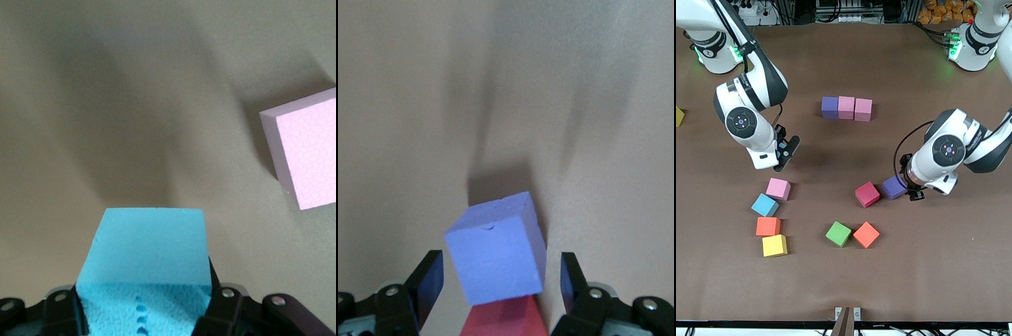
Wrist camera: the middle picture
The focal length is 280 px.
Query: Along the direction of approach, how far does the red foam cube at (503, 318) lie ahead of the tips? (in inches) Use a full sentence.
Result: Along where the gripper points, the separation between its tips and the red foam cube at (503, 318) is 2.6in.
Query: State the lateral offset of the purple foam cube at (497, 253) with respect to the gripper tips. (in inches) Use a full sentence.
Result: Taken left-right from the claw, the purple foam cube at (497, 253) is located 0.2in left.
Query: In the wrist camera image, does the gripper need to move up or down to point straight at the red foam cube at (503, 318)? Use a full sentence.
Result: To face the red foam cube at (503, 318) head-on, the arm should shift in its camera frame down.
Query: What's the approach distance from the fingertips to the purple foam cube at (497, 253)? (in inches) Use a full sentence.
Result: Projected onto the approach axis, the distance from the fingertips to the purple foam cube at (497, 253) comes to 1.1in.
